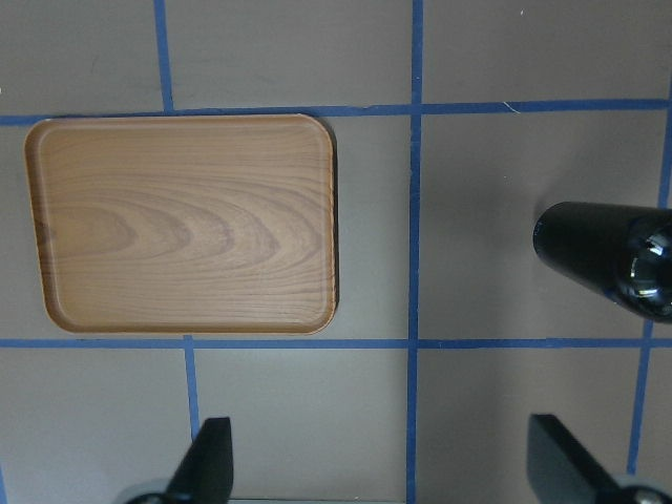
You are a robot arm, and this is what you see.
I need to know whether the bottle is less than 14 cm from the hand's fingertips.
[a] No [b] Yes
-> a
